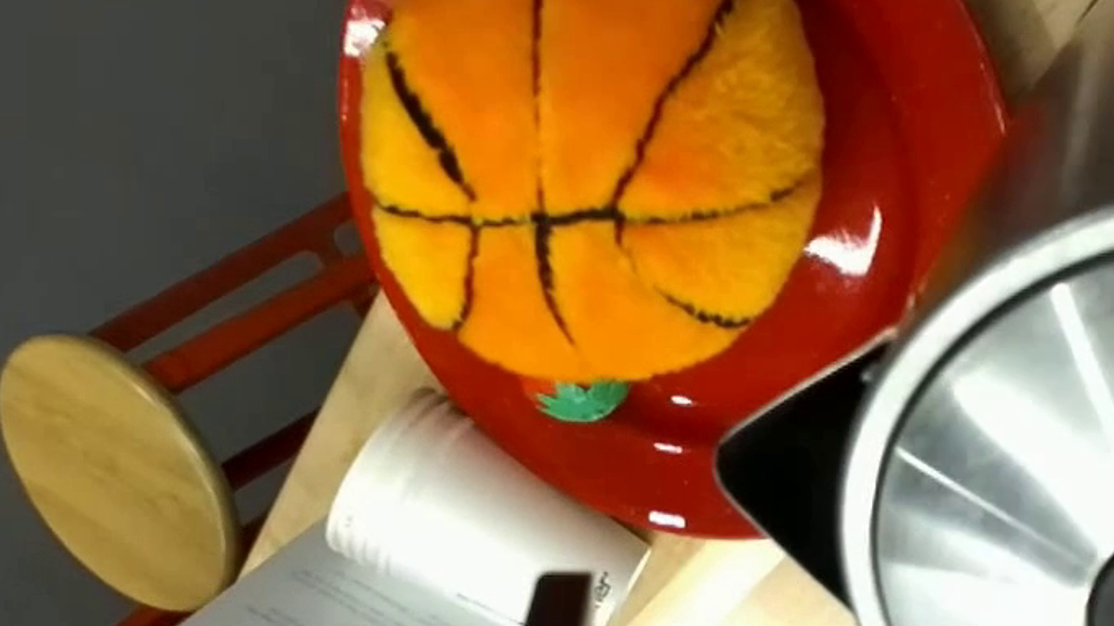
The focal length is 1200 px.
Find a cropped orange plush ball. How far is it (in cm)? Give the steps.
Location: (593, 93)
Edge pixels: (361, 143), (820, 143)
Apparent span = 820 - 361 = 459 px
Physical span: about 13.2 cm
Depth = focal length * physical span / apparent span = 1200 * 13.2 / 459 = 34.5 cm
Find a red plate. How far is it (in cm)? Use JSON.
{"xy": [912, 102], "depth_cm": 35.6}
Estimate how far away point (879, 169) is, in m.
0.376
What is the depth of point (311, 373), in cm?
197.4
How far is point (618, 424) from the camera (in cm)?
46.9
